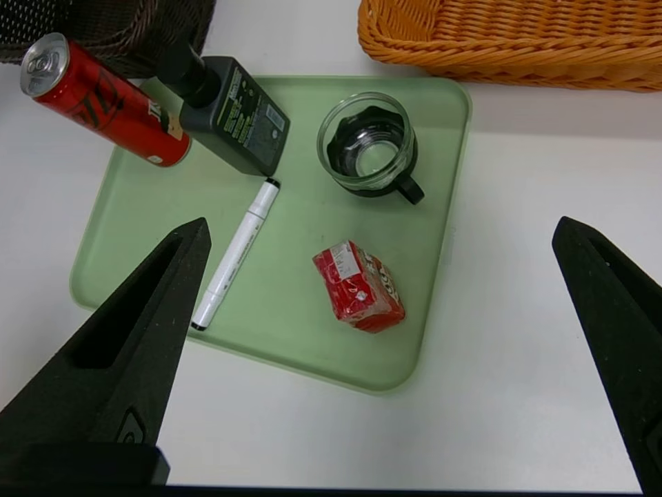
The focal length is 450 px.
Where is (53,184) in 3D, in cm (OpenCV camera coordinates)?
(-33.2, -7.6, 54.3)

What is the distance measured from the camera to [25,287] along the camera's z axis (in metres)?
0.506

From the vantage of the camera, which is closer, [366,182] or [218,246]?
[366,182]

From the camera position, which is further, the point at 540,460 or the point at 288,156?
the point at 288,156

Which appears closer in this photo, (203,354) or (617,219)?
(617,219)

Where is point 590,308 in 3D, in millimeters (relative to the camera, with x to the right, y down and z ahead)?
(62, 14, 105)

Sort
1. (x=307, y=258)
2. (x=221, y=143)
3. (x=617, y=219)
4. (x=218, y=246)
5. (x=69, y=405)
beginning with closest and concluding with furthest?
1. (x=69, y=405)
2. (x=617, y=219)
3. (x=221, y=143)
4. (x=307, y=258)
5. (x=218, y=246)

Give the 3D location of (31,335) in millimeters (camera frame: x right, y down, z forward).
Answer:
(-319, 92, 481)

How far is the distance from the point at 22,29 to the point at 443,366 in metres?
0.642

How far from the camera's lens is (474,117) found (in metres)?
0.383

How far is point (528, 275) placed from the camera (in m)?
0.329

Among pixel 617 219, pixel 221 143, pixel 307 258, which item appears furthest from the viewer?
pixel 307 258

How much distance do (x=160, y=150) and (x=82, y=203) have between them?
0.450ft

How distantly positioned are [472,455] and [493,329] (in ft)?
0.291

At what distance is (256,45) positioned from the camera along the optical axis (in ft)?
1.621

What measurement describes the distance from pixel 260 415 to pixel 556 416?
22.3cm

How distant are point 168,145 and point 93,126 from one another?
0.075 m

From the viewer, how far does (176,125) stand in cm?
45.7

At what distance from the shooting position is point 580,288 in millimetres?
111

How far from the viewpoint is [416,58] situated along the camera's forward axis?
0.312m

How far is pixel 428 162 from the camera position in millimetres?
383

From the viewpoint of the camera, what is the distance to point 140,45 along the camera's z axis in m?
0.429

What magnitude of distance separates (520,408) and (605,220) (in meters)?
0.150
